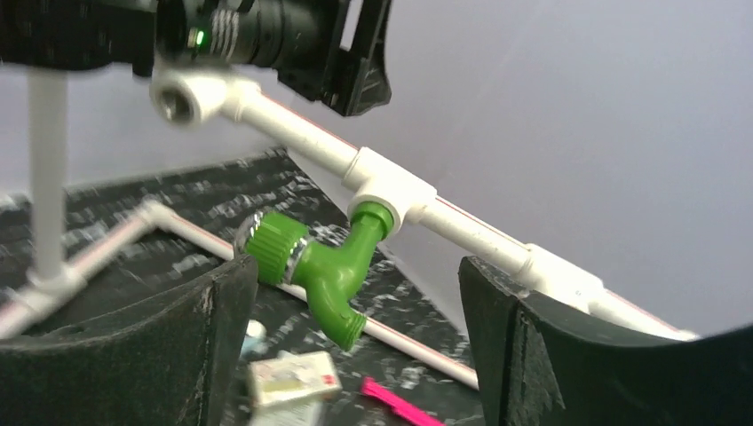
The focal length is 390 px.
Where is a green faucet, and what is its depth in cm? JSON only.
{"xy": [324, 266], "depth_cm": 20.5}
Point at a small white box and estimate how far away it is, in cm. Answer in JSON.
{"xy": [294, 377], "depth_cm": 49.9}
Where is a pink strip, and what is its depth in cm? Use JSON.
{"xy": [400, 404], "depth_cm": 57.2}
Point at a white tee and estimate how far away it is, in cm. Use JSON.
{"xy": [391, 187], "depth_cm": 26.1}
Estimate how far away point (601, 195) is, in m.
0.59
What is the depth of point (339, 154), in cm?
27.2
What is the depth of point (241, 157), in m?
0.85
